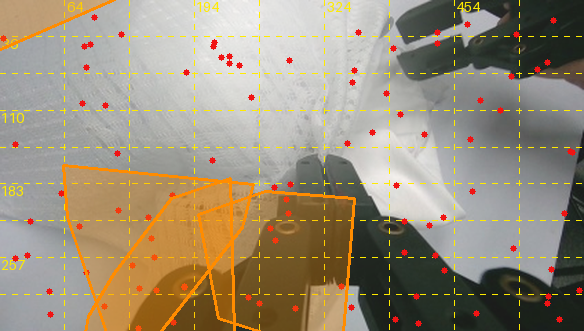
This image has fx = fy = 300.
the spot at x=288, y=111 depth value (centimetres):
12.1
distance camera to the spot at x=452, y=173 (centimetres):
22.6
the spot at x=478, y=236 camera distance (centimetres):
20.9
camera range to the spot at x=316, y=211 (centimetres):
7.9
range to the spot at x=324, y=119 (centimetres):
12.3
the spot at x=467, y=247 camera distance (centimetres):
20.4
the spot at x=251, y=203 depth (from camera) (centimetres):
11.9
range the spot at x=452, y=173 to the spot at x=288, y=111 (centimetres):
16.5
